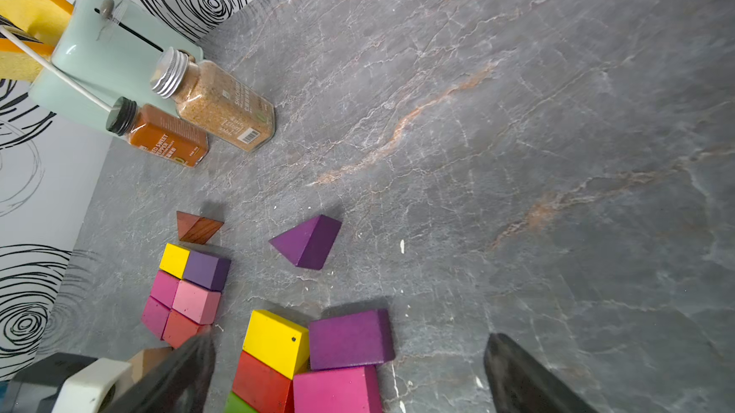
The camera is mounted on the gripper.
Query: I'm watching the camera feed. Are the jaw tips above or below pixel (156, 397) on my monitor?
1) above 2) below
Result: 1) above
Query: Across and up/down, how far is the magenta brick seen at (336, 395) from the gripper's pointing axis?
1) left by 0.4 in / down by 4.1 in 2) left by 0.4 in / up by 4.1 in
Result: 1) left by 0.4 in / down by 4.1 in
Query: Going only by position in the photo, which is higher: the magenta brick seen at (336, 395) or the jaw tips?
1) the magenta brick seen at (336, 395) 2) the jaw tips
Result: 2) the jaw tips
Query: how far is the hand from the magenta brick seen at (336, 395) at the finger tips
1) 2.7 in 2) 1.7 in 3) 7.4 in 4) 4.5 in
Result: 4) 4.5 in
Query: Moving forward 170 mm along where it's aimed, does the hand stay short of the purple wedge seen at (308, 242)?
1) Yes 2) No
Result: 2) No
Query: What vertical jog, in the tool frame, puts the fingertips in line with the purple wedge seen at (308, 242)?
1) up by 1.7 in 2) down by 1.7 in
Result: 2) down by 1.7 in
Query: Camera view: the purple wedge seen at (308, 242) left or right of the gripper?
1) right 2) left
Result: 2) left
